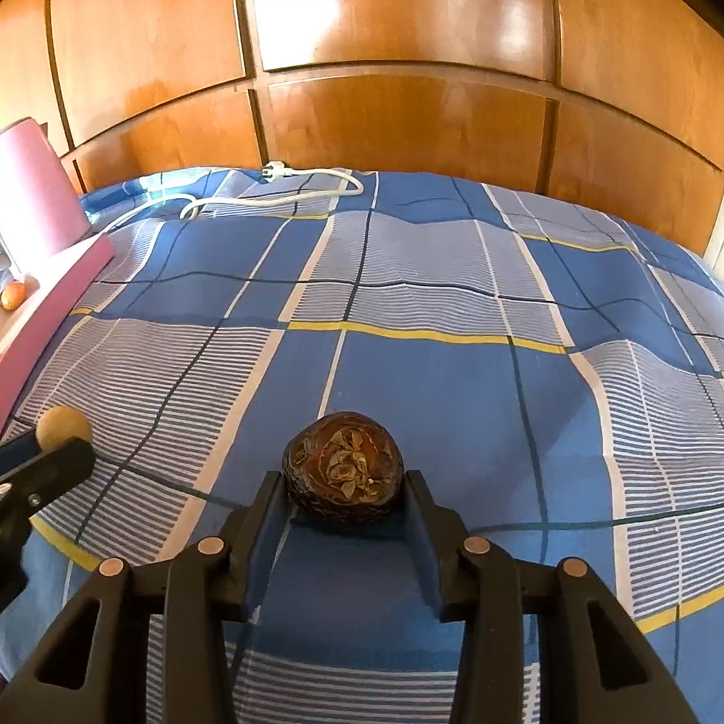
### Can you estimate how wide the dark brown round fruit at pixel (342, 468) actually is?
Maybe 4.0 centimeters.

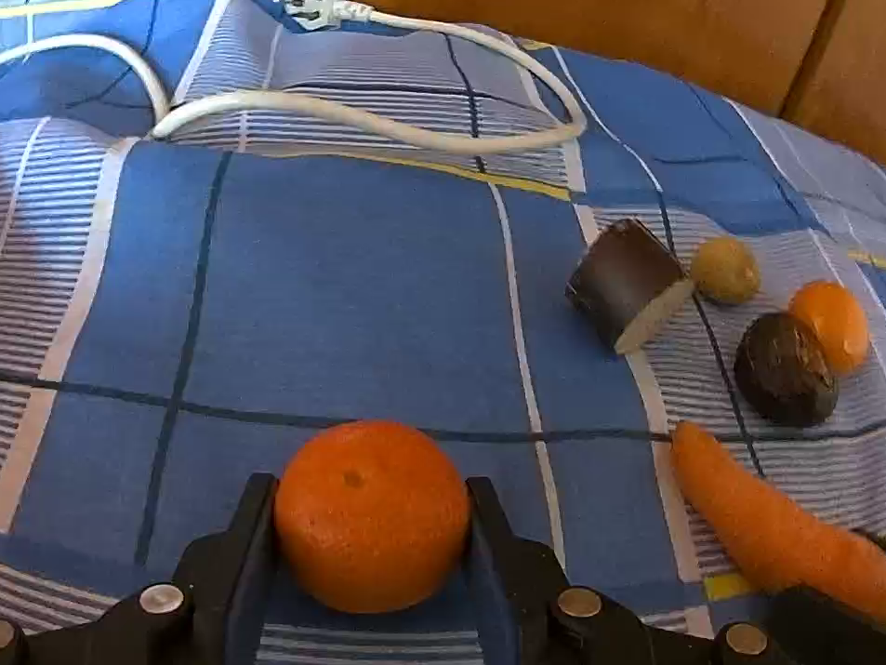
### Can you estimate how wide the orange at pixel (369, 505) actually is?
Maybe 3.6 centimeters.

